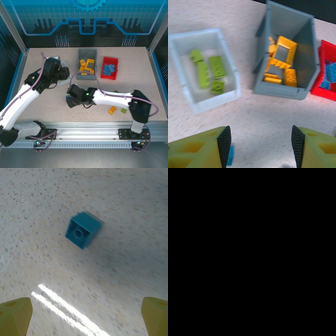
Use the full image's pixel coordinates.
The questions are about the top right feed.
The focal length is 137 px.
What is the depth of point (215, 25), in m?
0.433
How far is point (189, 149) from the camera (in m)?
0.069
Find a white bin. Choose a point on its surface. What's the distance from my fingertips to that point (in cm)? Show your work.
Where the fingertips would meet: at (261, 133), depth ≈ 9.3 cm
White bin: at (214, 101), depth ≈ 31.7 cm
Forward = object depth − fingertip depth = 31.7 − 9.3 = 22.4 cm
Right of the fingertips ≈ -10.7 cm
Down from the fingertips ≈ 0.7 cm
Total distance = √(forward² + right² + down²) = √(22.4² + (-10.7)² + 0.7²) = 24.8 cm
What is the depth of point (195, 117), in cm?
33.0
